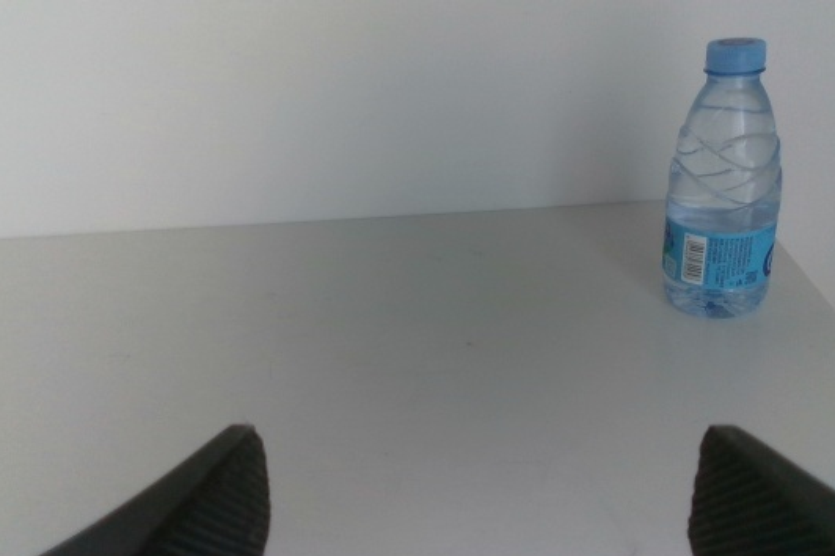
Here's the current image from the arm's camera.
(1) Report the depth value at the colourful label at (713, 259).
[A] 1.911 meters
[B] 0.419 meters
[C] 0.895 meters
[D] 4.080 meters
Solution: [B]
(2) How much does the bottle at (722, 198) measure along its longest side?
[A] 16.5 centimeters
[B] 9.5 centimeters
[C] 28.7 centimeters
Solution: [A]
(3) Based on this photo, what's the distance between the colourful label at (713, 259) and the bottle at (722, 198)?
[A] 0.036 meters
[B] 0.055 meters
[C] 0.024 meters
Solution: [A]
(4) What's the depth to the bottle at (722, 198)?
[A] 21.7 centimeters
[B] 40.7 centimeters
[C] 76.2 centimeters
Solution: [B]
